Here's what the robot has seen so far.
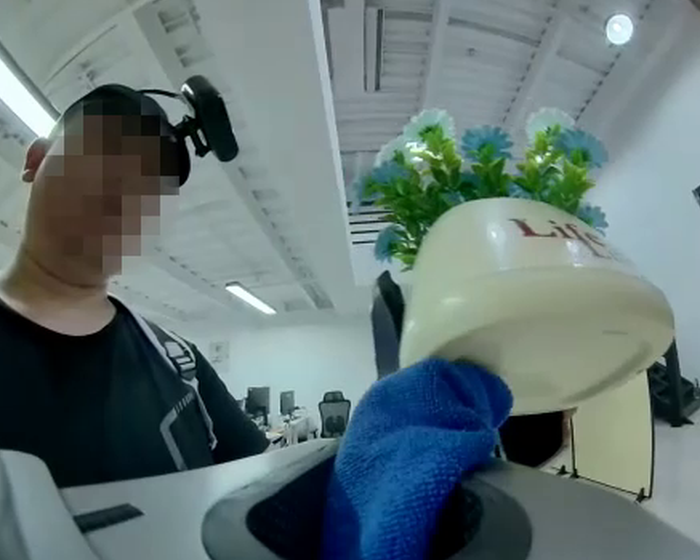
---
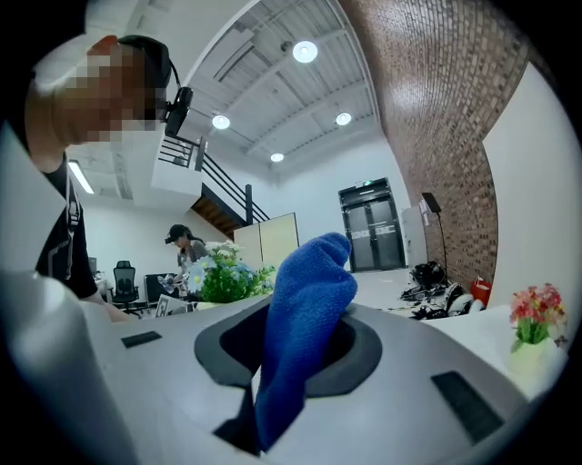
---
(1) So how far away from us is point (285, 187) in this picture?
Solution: 6.76 m or so.
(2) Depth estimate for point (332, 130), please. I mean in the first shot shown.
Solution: 1.41 m from the camera.
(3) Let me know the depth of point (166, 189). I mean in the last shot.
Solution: 2.18 m, roughly.
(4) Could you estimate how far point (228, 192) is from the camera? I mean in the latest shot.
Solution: Depth: 3.64 m.
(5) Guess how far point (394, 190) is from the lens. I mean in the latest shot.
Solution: It's about 4.07 m away.
